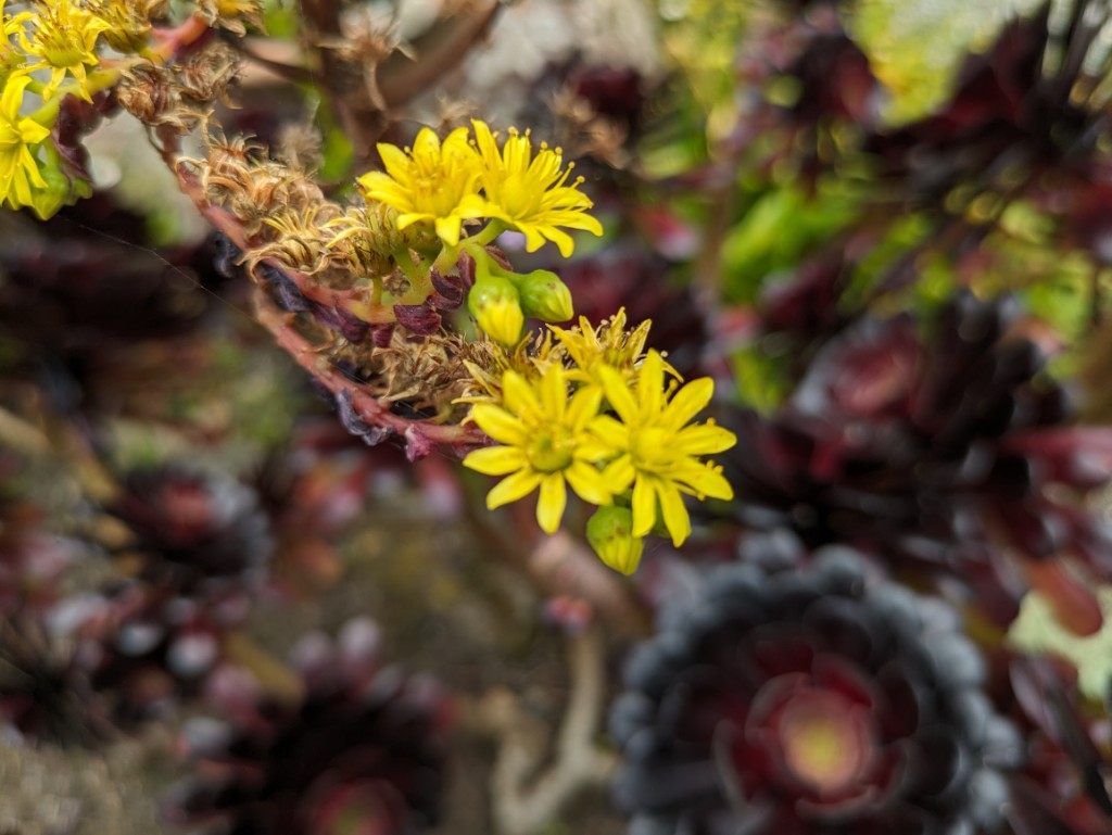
The span of the flower cluster @ [604, 439] from edge to edge is 2.9cm.
To grasp the yellow flower @ [660, 446], the gripper must open about 2.0cm.
The estimated depth of the flower cluster @ [604, 439] from the camera is 12.4cm.
